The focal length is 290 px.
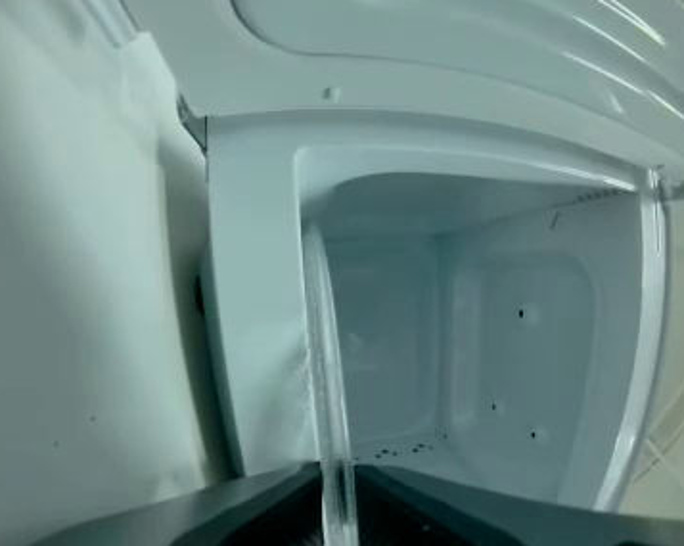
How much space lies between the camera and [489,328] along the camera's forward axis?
0.939ft

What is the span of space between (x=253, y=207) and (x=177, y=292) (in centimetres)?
4.8

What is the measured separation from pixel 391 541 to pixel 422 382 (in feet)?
1.04

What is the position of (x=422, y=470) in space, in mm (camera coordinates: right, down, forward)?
(97, 231, 284)

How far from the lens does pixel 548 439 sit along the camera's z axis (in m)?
0.18

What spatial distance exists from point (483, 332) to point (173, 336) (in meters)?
0.30

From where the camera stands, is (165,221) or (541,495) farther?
(541,495)

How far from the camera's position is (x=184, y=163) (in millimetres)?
115

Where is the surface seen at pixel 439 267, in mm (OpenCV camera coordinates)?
(122, -9, 353)

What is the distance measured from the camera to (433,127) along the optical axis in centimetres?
9.1

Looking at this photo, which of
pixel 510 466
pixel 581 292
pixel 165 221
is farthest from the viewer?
pixel 510 466

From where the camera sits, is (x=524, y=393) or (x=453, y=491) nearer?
(x=453, y=491)

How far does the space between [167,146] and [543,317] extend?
0.27 metres

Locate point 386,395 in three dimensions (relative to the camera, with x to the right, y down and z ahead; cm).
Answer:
(5.9, 16.2, 35.7)

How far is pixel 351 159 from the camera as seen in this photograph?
104 millimetres

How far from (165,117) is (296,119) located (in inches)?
2.20

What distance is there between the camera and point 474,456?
0.893 feet

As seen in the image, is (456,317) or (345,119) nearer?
(345,119)

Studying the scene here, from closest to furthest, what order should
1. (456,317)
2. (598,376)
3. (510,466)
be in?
1. (598,376)
2. (510,466)
3. (456,317)

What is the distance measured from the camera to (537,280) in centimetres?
21.4

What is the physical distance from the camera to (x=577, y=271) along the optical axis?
159 mm

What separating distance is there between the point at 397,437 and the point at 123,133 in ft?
1.36

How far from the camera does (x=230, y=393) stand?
0.09 m
